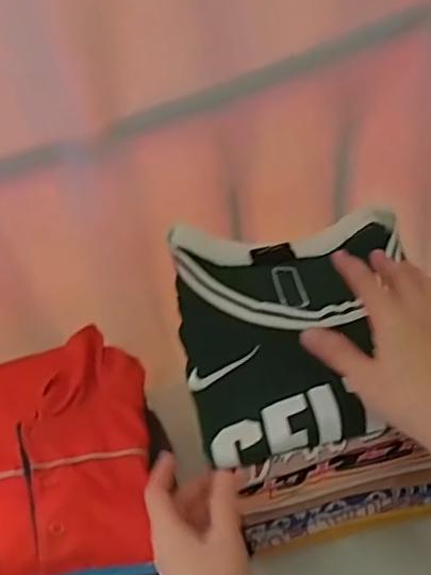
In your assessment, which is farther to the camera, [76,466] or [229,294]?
[229,294]

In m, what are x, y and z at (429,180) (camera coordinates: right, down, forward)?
(0.227, -0.106, 0.657)

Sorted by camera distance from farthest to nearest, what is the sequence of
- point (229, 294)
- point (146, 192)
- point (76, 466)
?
point (146, 192), point (229, 294), point (76, 466)

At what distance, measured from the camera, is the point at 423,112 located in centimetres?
60.7

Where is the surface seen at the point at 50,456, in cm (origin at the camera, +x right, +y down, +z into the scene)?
(-12.8, 13.3, 45.7)

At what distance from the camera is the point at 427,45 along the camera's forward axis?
558 mm

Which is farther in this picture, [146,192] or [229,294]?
[146,192]

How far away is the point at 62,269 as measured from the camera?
0.604 m

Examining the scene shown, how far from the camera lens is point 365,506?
48.9cm

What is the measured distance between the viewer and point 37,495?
42.6 centimetres

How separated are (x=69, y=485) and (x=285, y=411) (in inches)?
6.77

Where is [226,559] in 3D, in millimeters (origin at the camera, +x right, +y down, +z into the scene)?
(6, 159, 326)

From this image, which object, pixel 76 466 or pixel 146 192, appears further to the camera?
pixel 146 192

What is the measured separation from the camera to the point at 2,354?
656mm

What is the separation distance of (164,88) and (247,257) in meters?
0.148

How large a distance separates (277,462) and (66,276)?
29.8 cm

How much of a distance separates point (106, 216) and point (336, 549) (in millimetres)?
375

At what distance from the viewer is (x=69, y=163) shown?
540 millimetres

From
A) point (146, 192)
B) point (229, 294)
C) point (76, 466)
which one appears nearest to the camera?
point (76, 466)

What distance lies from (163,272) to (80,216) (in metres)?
0.101

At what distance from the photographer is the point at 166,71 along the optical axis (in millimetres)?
523

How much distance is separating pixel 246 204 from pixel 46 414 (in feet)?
0.942

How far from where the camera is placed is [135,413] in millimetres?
508
